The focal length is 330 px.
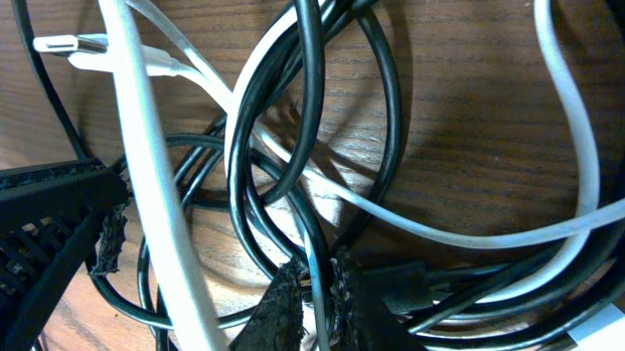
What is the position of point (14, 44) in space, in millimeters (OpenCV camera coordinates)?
(-153, -67, 163)

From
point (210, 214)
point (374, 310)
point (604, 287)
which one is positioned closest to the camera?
point (374, 310)

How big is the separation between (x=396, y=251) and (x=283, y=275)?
0.132ft

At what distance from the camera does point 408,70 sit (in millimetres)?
98

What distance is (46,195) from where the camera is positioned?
0.102 meters

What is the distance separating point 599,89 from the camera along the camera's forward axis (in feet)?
0.272

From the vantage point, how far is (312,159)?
0.373ft

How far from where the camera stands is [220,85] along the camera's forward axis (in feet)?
0.367

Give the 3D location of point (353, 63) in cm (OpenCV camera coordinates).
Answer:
(1.3, -3.5, 10.3)

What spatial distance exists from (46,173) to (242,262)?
0.076 m

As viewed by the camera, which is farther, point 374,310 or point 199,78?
point 199,78

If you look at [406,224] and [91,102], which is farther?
[91,102]

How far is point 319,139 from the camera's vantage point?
112mm

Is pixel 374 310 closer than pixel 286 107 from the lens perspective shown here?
Yes

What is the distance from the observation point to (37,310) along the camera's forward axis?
0.103m

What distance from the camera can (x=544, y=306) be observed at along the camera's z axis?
95 millimetres

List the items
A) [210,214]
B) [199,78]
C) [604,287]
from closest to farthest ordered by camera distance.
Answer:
[604,287] < [199,78] < [210,214]

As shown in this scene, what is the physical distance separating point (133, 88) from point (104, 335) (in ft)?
0.585

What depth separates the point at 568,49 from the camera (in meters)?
0.084

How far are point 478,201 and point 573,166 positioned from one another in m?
0.025

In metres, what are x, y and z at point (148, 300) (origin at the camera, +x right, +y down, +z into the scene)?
(-0.071, 0.054, 0.140)

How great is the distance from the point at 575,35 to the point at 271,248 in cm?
11.1

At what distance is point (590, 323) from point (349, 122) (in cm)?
8.7
